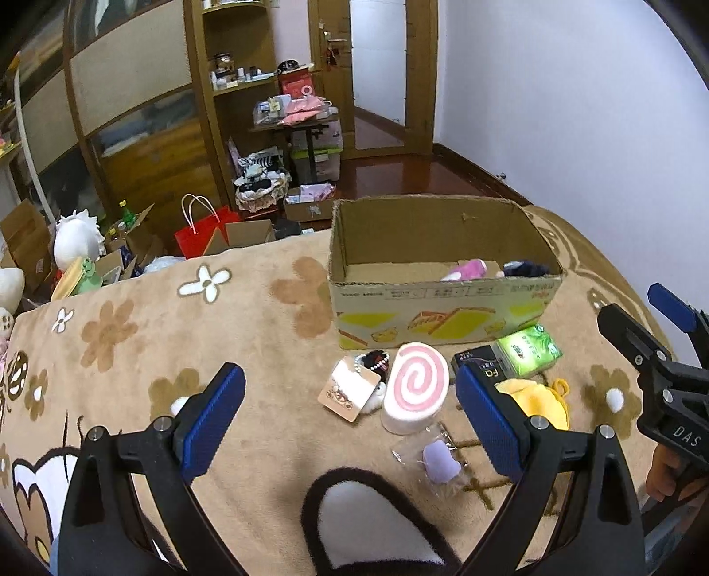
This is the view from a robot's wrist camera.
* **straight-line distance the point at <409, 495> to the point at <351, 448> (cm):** 7
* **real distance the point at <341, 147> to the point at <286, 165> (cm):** 33
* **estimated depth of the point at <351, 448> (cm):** 22
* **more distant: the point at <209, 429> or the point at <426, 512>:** point at <426, 512>
